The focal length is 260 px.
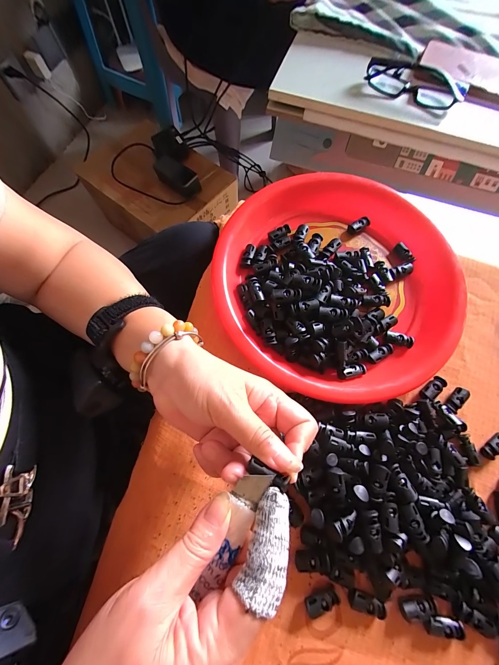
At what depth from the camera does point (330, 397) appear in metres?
0.234

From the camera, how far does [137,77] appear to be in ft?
3.035

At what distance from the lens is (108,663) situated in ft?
0.359

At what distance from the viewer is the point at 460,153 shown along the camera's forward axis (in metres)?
0.380

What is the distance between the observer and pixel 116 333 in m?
0.216

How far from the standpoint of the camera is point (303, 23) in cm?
42.5

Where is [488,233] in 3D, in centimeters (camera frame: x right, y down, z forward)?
(44.4, -18.3, 48.2)

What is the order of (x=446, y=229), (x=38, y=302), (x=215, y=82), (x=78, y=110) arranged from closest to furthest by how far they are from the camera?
(x=38, y=302) < (x=446, y=229) < (x=215, y=82) < (x=78, y=110)

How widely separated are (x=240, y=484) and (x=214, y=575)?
53 millimetres

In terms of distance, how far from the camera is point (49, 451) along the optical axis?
0.936 ft

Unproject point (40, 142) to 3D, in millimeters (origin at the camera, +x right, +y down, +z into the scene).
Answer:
(-744, -677, 926)

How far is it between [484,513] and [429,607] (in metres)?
0.087

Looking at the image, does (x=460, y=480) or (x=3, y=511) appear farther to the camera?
(x=460, y=480)

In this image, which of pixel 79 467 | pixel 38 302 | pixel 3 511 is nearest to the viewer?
pixel 3 511

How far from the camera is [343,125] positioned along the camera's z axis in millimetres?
377

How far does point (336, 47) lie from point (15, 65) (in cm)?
96.0

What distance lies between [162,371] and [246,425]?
0.076m

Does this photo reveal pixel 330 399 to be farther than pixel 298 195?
No

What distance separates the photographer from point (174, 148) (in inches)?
28.16

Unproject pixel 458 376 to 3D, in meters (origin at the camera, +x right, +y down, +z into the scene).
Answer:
(0.217, 0.045, 0.270)

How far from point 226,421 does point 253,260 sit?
18.3 centimetres

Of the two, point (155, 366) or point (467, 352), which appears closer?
point (155, 366)

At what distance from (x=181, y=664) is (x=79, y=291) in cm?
25.5
